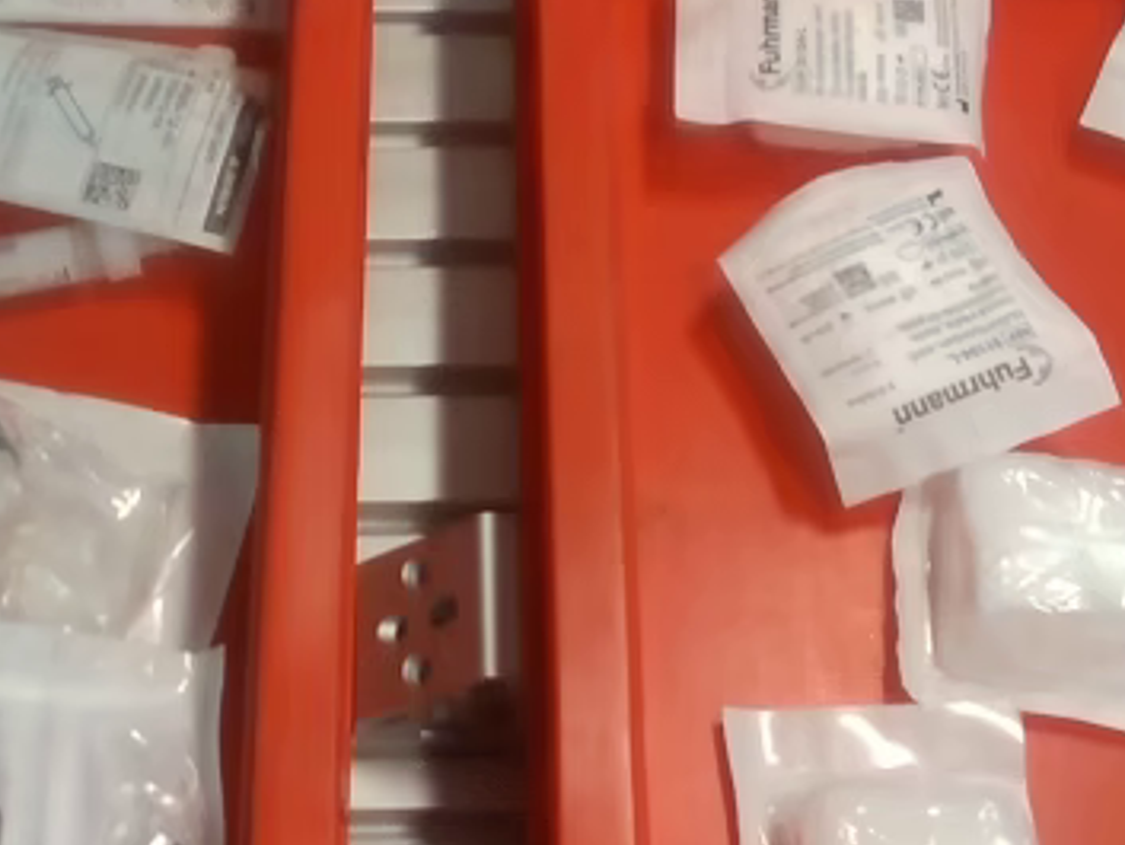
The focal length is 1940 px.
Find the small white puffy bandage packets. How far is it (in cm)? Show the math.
Pixel: (909, 320)
Opposite edges: (837, 174), (989, 459)
Size in the image = √((989 − 837)² + (459 − 174)²) = 323 px
Real size ≈ 8.3 cm
Distance = focal length × real size / size in the image = 1940 × 8.3 / 323 = 49.9 cm
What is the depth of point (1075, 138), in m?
0.544
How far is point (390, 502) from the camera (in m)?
0.490
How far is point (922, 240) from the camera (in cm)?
49.0
